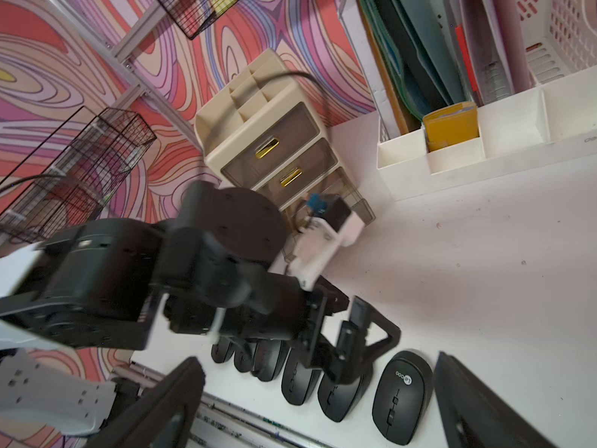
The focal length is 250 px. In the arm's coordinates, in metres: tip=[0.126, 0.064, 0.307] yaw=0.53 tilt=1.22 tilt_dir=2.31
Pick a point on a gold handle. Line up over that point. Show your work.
Gold handle: at (272, 143)
Spot straight below the gripper: (448, 431)
Gap right in the image ≈ -0.164 m
Gap up in the image ≈ 0.388 m
Image right, in the arm's axes = (cos(yaw), sin(yaw)) = (cos(0.53), sin(0.53)) = (0.863, 0.506)
Image up, in the arm's axes = (-sin(yaw), cos(yaw)) = (-0.506, 0.863)
Move = gap right × image right + gap up × image up = -0.164 × (0.863, 0.506) + 0.388 × (-0.506, 0.863) = (-0.338, 0.252) m
Target = tip + move = (0.126, 0.064) + (-0.338, 0.252) = (-0.212, 0.316) m
Distance to move = √((-0.338)² + 0.252²) = 0.422 m
Lined up before the move (within 0.02 m)? 0.422 ≥ 0.02, so no
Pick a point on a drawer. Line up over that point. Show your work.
Drawer: at (295, 129)
Spot straight below the gripper: (448, 431)
Gap right in the image ≈ -0.118 m
Gap up in the image ≈ 0.402 m
Image right, in the arm's axes = (cos(yaw), sin(yaw)) = (cos(0.53), sin(0.53)) = (0.863, 0.506)
Image up, in the arm's axes = (-sin(yaw), cos(yaw)) = (-0.506, 0.863)
Move = gap right × image right + gap up × image up = -0.118 × (0.863, 0.506) + 0.402 × (-0.506, 0.863) = (-0.305, 0.287) m
Target = tip + move = (0.126, 0.064) + (-0.305, 0.287) = (-0.179, 0.351) m
Distance to move = √((-0.305)² + 0.287²) = 0.419 m
Lined up before the move (within 0.02 m)? 0.419 ≥ 0.02, so no
